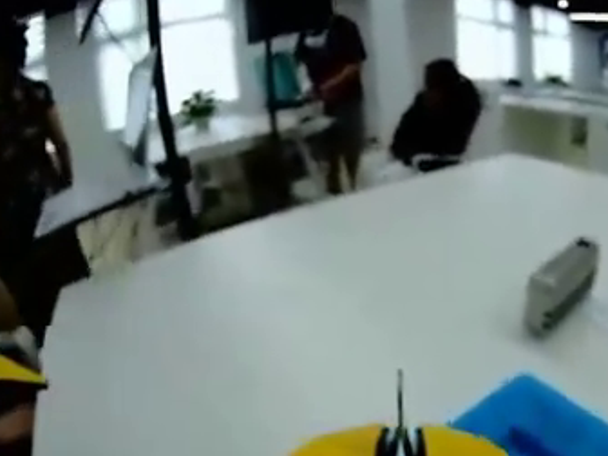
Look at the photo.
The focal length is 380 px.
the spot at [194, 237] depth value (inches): 34.5
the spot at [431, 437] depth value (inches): 3.3
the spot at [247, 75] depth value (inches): 157.5
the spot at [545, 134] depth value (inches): 109.4
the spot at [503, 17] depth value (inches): 170.6
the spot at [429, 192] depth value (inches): 29.8
